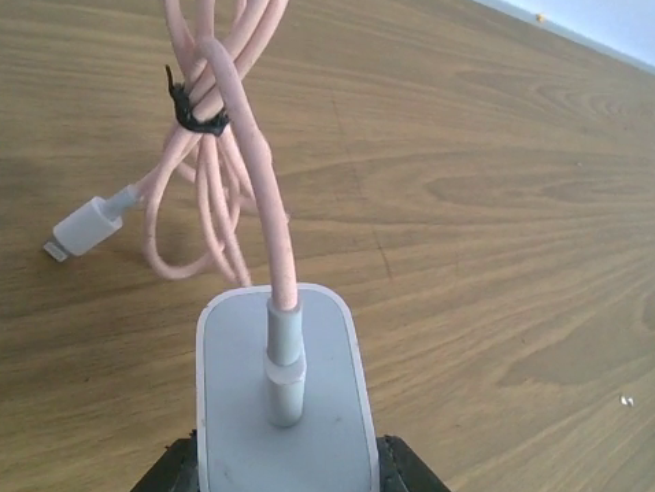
Q: Report the depth value at pixel (518, 237).
A: Its depth is about 292 mm.
Q: Which of pixel (626, 222) and pixel (180, 339) is the camera farther from?
A: Pixel (626, 222) lies farther out.
Q: Give me the range from the camera to pixel (267, 89).
A: That's 199 mm.
Q: For my depth test, please say which of pixel (336, 29) and pixel (171, 278) is the farther object.
A: I think pixel (336, 29).
